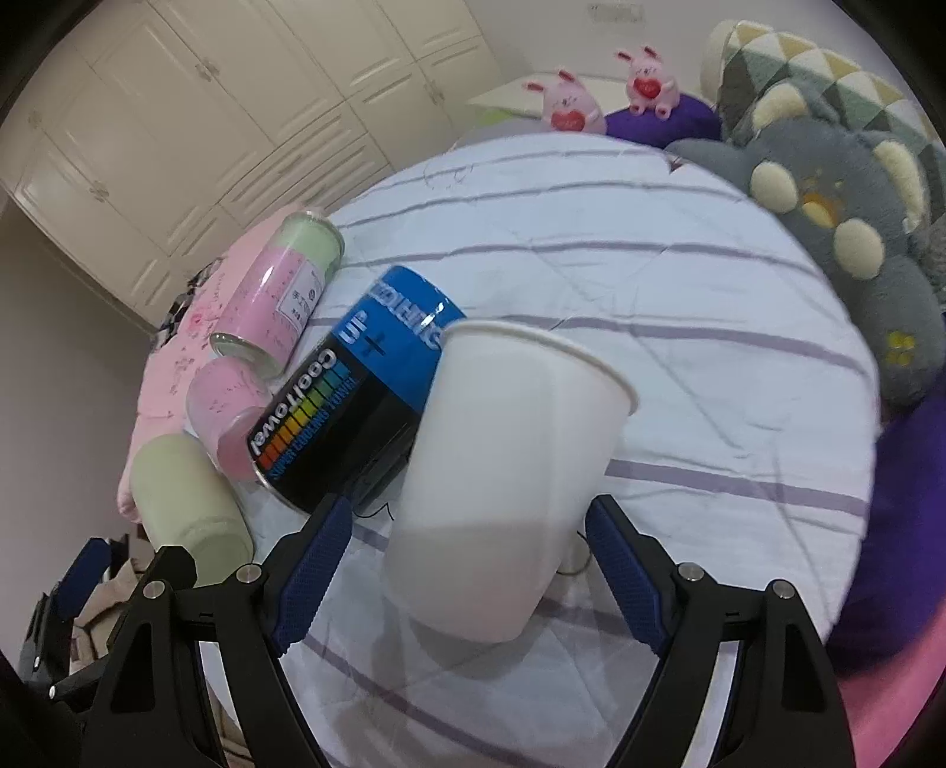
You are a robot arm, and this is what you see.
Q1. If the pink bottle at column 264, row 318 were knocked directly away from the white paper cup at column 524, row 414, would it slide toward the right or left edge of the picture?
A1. left

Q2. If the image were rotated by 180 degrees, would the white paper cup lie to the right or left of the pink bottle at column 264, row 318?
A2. left

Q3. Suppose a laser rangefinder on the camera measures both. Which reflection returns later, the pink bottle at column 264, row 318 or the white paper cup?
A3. the pink bottle

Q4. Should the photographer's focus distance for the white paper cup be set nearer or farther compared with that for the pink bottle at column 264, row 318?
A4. nearer

